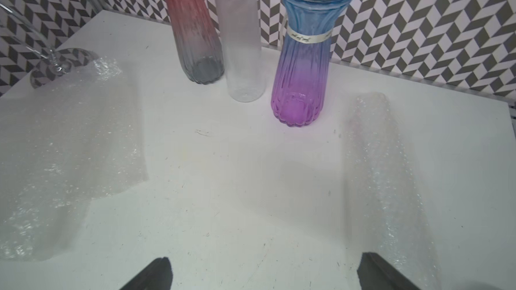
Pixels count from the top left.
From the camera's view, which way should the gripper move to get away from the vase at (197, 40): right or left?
right
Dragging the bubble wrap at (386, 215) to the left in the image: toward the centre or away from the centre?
toward the centre
